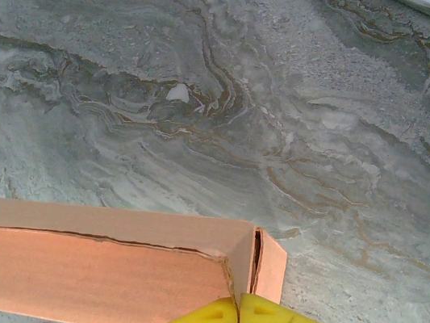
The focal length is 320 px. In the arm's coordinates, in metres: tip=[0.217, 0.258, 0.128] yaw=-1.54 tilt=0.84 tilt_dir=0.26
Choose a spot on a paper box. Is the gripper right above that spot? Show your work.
Paper box: at (97, 279)
Where the gripper would land: (283, 314)
Offset right in the picture ≈ -0.050 m
Offset up in the picture ≈ 0.012 m
Picture right, in the arm's axes = (cos(yaw), sin(yaw)) = (cos(-1.54), sin(-1.54)) = (0.031, -1.000)
Picture up, in the arm's axes = (-sin(yaw), cos(yaw)) = (1.000, 0.031)
Move = offset right × picture right + offset up × picture up = -0.050 × (0.031, -1.000) + 0.012 × (1.000, 0.031) = (0.010, 0.050) m
Target = tip + move = (0.217, 0.258) + (0.010, 0.050) = (0.227, 0.308) m
Length of the move = √(0.010² + 0.050²) = 0.051 m
Lined up (within 0.02 m)? 0.051 ≥ 0.02, so no
